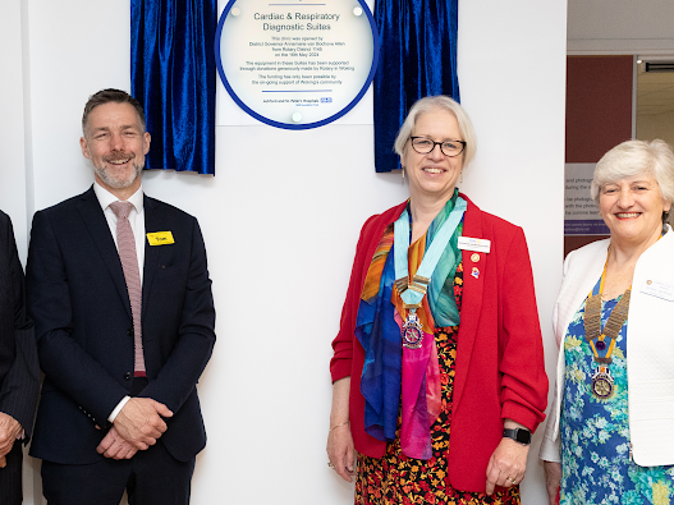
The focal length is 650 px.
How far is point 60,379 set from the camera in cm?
205

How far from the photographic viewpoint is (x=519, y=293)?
2097 mm

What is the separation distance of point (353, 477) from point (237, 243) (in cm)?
102

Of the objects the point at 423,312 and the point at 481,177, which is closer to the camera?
the point at 423,312

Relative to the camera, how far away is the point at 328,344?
2.61 meters

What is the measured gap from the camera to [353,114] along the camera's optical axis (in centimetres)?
259

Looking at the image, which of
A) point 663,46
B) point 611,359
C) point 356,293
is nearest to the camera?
point 611,359

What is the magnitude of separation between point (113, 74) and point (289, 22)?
0.73 meters

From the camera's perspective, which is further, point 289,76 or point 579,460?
point 289,76

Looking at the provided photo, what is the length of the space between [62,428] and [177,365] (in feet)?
1.43

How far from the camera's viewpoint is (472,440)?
6.62 ft

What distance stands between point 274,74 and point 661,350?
1668mm

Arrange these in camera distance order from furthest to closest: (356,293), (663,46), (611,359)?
(663,46) → (356,293) → (611,359)

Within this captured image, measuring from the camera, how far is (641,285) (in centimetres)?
193

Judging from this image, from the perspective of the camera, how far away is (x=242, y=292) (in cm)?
259

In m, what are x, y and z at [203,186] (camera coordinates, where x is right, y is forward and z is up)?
(-0.53, 2.57, 0.27)

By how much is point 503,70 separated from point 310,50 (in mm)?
766

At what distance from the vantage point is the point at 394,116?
2529 millimetres

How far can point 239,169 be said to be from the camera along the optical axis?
258 cm

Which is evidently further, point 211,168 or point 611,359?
point 211,168

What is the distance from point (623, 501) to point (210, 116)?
6.26ft

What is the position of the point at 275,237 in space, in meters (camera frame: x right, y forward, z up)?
(-0.25, 2.60, 0.06)

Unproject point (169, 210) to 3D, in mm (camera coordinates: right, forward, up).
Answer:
(-616, 2352, 155)
